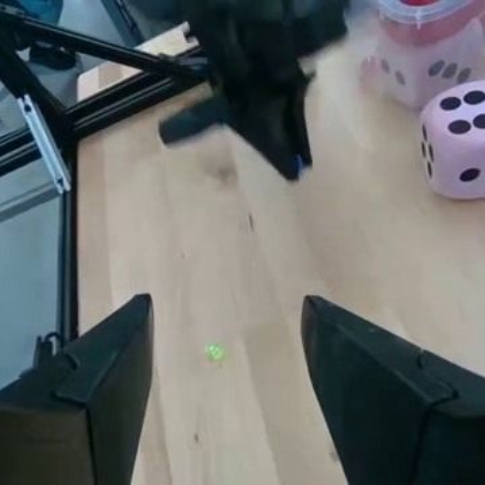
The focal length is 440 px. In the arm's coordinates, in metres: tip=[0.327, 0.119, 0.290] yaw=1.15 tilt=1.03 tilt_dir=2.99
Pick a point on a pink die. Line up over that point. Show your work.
Pink die: pixel (482, 128)
Where the gripper would land: (362, 470)
Offset right in the image ≈ 0.153 m
Offset up in the image ≈ 0.237 m
Image right, in the arm's axes = (cos(yaw), sin(yaw)) = (cos(1.15), sin(1.15)) = (0.408, 0.913)
Image up, in the arm's axes = (-sin(yaw), cos(yaw)) = (-0.913, 0.408)
Move = offset right · image right + offset up · image up = 0.153 · (0.408, 0.913) + 0.237 · (-0.913, 0.408) = (-0.154, 0.236) m
Target = tip + move = (0.327, 0.119) + (-0.154, 0.236) = (0.173, 0.355) m
Length of the move = √((-0.154)² + 0.236²) = 0.282 m
Already lined up (within 0.02 m)? 0.282 ≥ 0.02, so no
